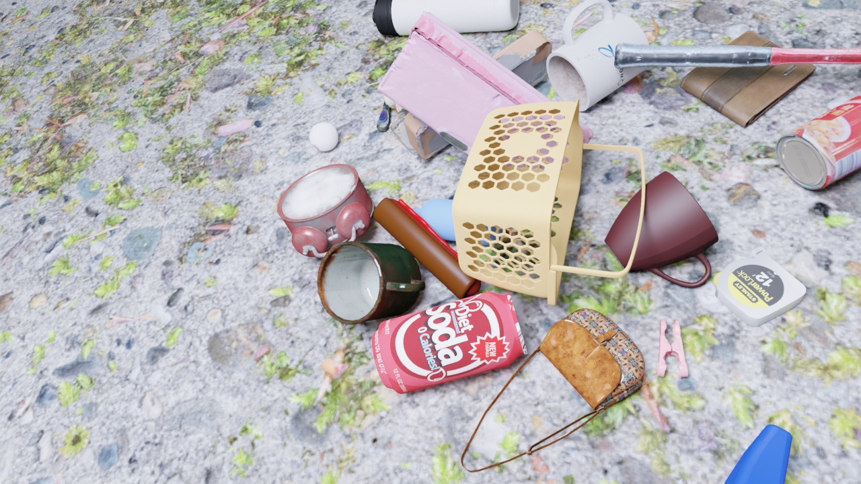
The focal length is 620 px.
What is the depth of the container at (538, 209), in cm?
60.6
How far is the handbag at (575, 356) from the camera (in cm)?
57.7
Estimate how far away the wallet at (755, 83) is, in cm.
74.2
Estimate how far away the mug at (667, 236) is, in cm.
62.2
